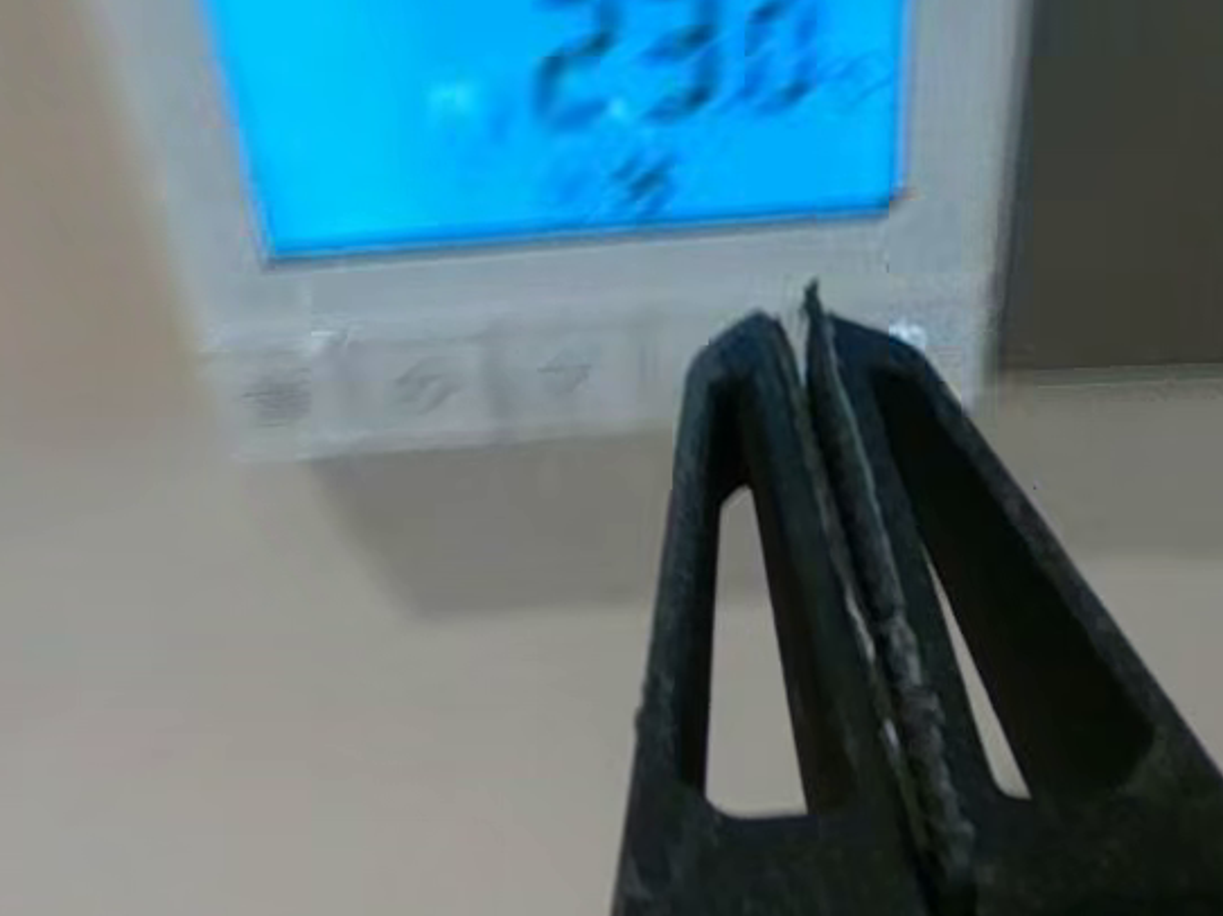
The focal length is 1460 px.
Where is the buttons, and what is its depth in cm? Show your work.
Position in the image: (420, 386)
Endpoints: (353, 394), (486, 386)
Apparent size = sqrt((486 - 353)^2 + (394 - 386)^2) = 133 px
Real size: about 1.4 cm
Distance = focal length * real size / apparent size = 1460 * 1.4 / 133 = 15.4 cm
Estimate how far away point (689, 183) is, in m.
0.144
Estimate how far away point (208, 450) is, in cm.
18.4
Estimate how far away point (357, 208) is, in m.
0.145
